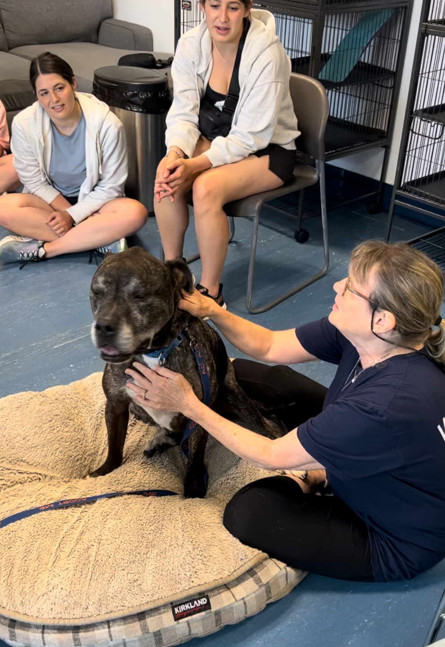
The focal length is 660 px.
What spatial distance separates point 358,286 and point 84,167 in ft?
7.53

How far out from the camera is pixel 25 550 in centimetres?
169

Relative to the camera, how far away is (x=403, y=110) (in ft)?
13.1

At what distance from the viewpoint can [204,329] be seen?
6.35 feet

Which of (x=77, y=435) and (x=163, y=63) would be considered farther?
(x=163, y=63)

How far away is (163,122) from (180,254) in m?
1.11

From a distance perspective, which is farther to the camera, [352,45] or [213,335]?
[352,45]

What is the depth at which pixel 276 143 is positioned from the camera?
307 centimetres

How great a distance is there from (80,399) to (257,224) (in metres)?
1.16

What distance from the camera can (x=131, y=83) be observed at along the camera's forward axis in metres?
3.73

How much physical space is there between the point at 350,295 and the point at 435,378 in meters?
0.27

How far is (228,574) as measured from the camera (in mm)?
1677

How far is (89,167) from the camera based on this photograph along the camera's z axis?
3.37m

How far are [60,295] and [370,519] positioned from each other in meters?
2.05

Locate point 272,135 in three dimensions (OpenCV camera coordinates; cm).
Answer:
(23, -85, 299)

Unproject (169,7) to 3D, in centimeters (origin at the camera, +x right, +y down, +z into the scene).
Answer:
(-41, -247, 516)

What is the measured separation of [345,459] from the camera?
4.86 ft

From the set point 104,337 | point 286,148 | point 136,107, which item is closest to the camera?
point 104,337

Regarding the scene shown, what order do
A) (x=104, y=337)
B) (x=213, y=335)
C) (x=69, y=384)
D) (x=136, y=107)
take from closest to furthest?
(x=104, y=337)
(x=213, y=335)
(x=69, y=384)
(x=136, y=107)

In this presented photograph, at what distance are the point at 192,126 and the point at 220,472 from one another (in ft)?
5.69

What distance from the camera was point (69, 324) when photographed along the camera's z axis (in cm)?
298

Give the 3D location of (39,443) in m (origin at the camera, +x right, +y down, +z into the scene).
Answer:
(-0.58, 0.38, 2.09)

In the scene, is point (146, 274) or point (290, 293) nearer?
point (146, 274)
